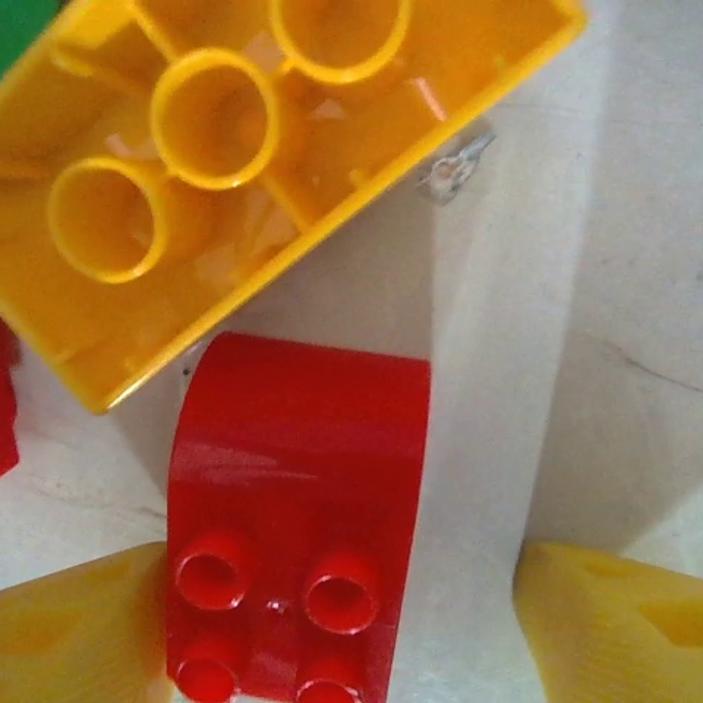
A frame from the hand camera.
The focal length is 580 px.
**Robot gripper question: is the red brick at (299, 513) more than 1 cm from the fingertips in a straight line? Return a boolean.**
true

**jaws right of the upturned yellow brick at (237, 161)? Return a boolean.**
true

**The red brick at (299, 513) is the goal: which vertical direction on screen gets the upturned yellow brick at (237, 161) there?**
down

